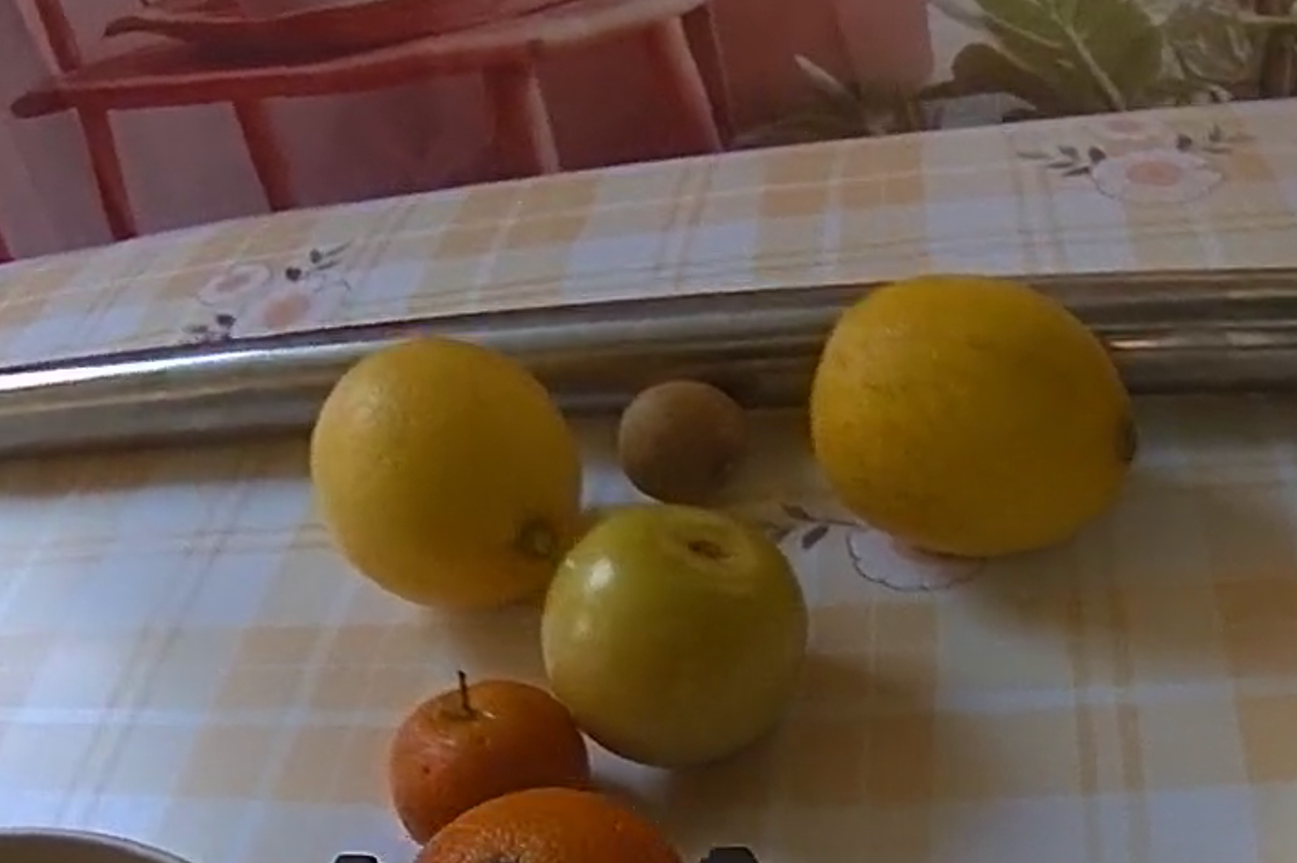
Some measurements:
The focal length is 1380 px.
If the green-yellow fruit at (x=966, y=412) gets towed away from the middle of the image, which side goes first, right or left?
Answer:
Right.
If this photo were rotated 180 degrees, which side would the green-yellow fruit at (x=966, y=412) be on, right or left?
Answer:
Left.
